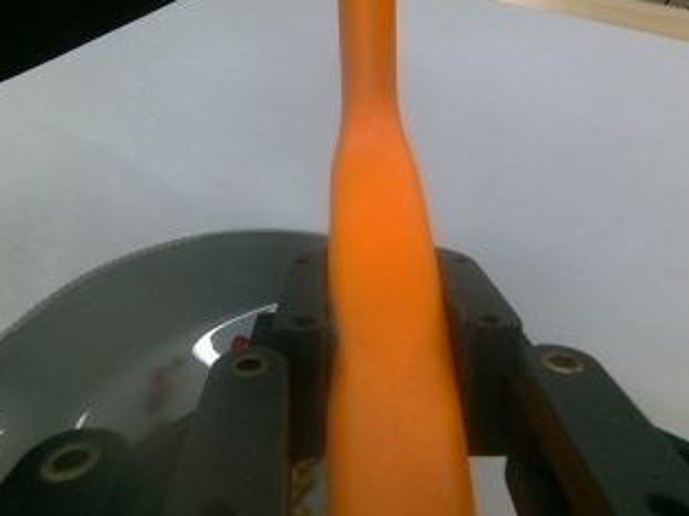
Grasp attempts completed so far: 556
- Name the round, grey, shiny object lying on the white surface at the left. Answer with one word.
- Plate
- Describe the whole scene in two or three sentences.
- A dark gripper holds a long, smooth orange object that narrows toward its far end. Behind it on the left, a shiny grey round dish with a small red item sits on a white surface. The far corner at the upper left is black, and a strip of light wood color shows at the upper right.
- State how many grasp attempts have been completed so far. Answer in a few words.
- 556 grasp attempts
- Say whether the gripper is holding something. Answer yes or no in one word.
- Yes
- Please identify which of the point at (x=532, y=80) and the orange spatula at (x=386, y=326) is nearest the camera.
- The orange spatula at (x=386, y=326)
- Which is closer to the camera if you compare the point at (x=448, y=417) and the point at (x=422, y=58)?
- The point at (x=448, y=417)
